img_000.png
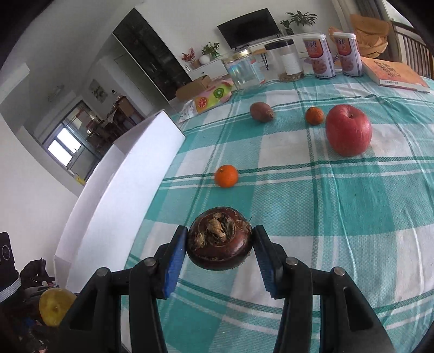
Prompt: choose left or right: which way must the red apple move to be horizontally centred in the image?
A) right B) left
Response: B) left

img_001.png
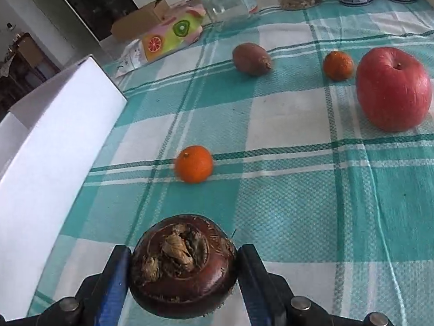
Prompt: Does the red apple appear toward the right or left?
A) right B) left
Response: A) right

